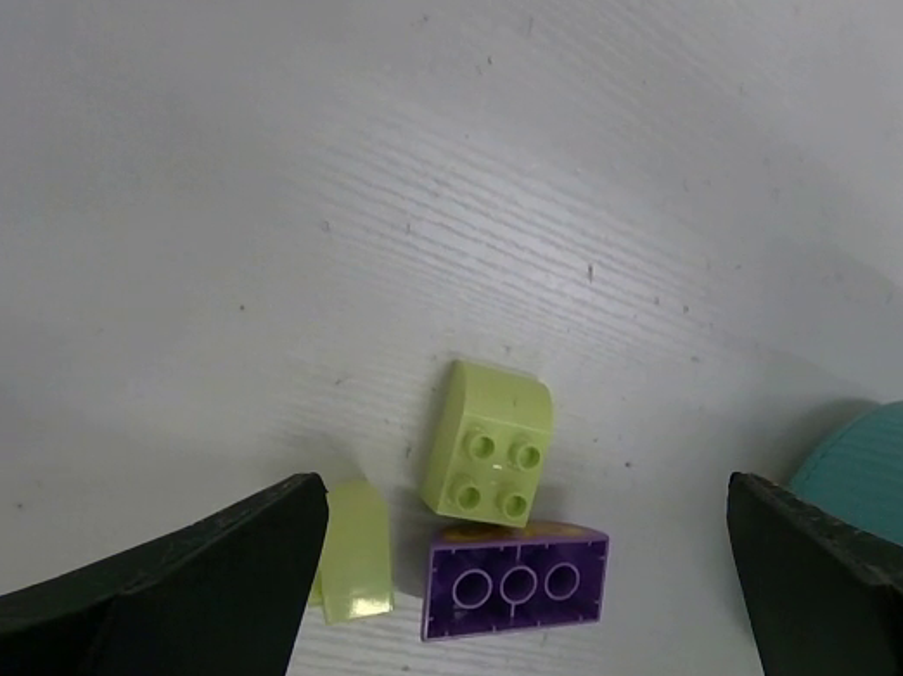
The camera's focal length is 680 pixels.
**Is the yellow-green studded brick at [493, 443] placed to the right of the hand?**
no

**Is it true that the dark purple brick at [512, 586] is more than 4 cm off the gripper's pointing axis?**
yes

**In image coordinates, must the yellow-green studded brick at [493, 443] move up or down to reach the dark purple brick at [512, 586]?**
down

